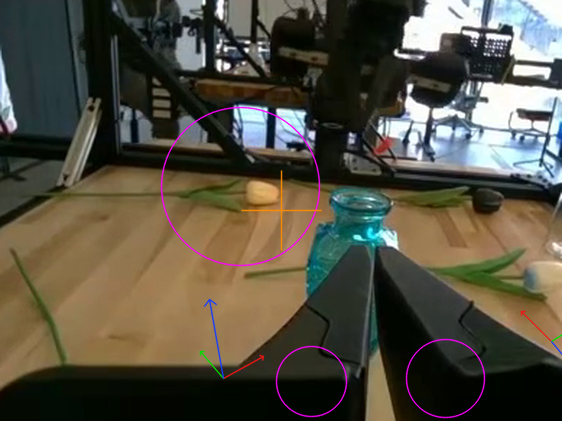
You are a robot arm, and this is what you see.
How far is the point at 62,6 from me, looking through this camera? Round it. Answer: 282 cm.
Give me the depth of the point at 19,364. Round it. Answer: 36 cm.
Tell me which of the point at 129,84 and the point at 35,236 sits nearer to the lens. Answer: The point at 35,236.
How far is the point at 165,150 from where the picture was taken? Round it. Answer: 82 cm.
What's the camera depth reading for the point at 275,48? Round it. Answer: 44 cm.
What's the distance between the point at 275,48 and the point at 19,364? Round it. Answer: 33 cm.
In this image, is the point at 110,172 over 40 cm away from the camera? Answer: Yes.
